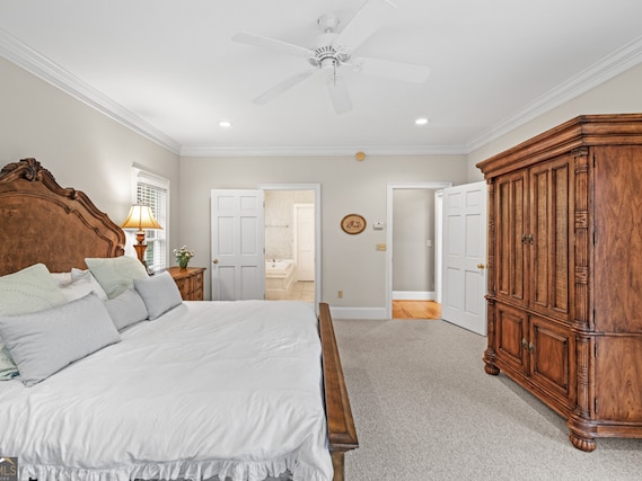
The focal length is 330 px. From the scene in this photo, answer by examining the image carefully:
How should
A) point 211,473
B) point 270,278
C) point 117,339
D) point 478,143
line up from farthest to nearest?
point 270,278, point 478,143, point 117,339, point 211,473

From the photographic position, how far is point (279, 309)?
268cm

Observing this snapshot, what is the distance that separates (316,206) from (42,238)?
11.2 ft

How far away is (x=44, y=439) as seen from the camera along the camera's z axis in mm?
1154

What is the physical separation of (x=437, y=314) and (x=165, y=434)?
16.3 ft

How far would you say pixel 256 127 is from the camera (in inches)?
163

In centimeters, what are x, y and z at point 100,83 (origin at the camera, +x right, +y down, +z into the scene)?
(-195, -139, 286)

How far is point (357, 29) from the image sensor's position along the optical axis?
1725 mm

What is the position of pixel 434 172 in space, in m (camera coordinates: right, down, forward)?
(1.73, -1.03, 5.15)

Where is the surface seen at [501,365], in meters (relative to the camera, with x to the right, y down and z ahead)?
(1.61, 1.12, 3.04)

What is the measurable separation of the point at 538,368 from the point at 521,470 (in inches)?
34.8

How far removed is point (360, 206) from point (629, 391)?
359 centimetres

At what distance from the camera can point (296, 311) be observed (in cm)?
263

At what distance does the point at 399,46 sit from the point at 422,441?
2676 mm

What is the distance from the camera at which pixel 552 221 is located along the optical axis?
242cm

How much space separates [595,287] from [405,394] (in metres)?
1.53

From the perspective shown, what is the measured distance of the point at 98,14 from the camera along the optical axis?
195 cm

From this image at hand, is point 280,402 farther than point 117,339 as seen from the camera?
No

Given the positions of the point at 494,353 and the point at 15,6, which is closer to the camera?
the point at 15,6

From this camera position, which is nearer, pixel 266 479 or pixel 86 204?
pixel 266 479

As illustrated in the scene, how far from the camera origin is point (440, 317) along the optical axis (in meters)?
5.29

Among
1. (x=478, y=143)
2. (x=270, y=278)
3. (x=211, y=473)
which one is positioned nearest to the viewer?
(x=211, y=473)

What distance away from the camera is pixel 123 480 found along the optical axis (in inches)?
45.7
